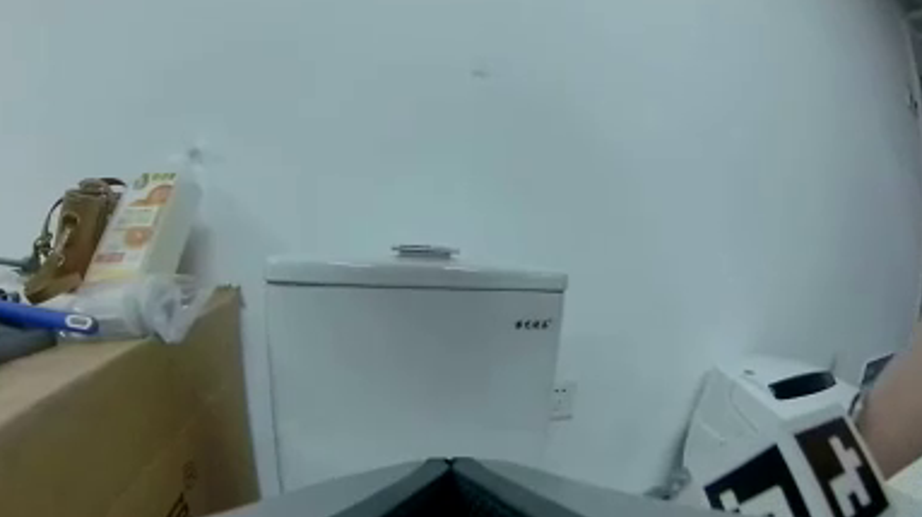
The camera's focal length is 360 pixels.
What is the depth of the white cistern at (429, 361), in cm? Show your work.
True span ~ 35.2 cm
Edge pixels: (268, 376), (560, 350)
Span in pixels = sqrt((560 - 268)**2 + (376 - 350)**2) = 293 px
Depth = focal length * true span / span in pixels = 360 * 35.2 / 293 = 43.2 cm
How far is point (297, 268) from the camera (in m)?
0.369
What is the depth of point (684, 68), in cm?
65.5
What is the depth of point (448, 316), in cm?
40.5
